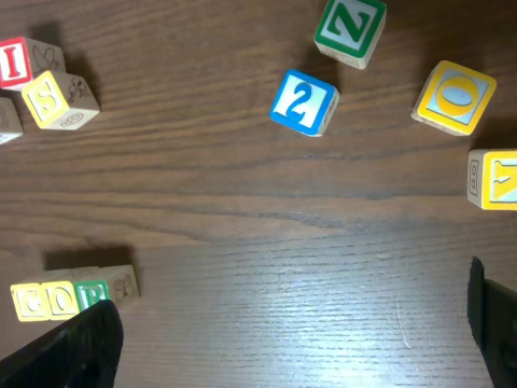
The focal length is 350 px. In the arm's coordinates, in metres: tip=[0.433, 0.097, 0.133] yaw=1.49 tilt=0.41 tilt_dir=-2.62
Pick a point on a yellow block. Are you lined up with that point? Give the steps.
Yellow block: at (42, 95)
Spot straight below the gripper: (335, 225)
Gap right in the image: about -0.195 m
Gap up in the image: about 0.085 m
Image right, in the arm's axes = (cos(yaw), sin(yaw)) = (cos(1.49), sin(1.49)) = (0.081, 0.997)
Image up, in the arm's axes = (-sin(yaw), cos(yaw)) = (-0.997, 0.081)
Move = gap right * image right + gap up * image up = -0.195 * (0.081, 0.997) + 0.085 * (-0.997, 0.081) = (-0.101, -0.188) m
Goal = tip + move = (0.433, 0.097) + (-0.101, -0.188) = (0.332, -0.091) m
Distance to move = sqrt((-0.101)^2 + (-0.188)^2) = 0.213 m
Lined up (within 0.02 m)? 0.213 >= 0.02, so no
